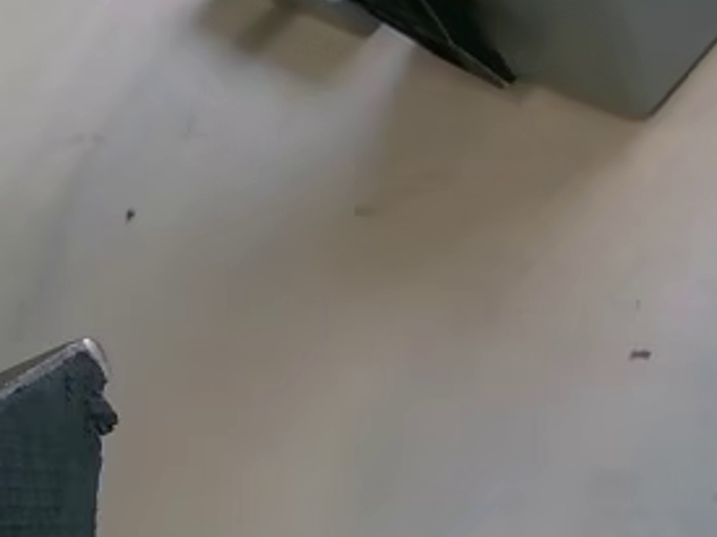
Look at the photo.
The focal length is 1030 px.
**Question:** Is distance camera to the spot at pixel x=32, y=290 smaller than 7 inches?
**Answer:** no

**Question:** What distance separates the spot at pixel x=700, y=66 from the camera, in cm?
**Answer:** Approximately 20.6 centimeters.

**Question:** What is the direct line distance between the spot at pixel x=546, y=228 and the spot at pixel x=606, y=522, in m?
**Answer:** Around 0.061 meters.

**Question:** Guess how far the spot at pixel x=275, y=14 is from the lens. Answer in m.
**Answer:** Approximately 0.279 meters.

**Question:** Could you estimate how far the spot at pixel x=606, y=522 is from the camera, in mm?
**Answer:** The depth is 164 millimeters.

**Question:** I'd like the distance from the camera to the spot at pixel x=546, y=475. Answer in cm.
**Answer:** Its depth is about 17.3 centimeters.

